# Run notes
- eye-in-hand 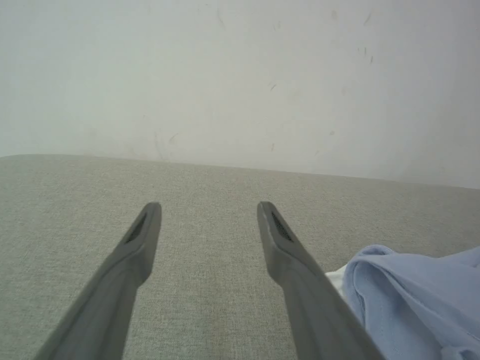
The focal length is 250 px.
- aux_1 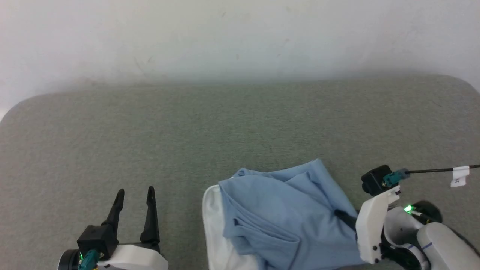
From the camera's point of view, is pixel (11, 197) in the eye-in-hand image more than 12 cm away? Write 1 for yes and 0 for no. 1
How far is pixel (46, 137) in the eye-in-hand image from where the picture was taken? 53.1 cm
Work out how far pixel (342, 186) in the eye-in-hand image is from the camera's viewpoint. 42.4 cm
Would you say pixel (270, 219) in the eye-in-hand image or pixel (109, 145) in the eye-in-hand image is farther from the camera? Pixel (109, 145) in the eye-in-hand image
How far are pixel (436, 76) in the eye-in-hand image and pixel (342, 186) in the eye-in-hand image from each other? 34.5 cm
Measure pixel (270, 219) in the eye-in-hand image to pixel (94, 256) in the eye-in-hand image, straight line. 20.7 cm
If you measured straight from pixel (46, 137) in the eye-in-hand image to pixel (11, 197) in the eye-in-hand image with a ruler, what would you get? 31.6 cm
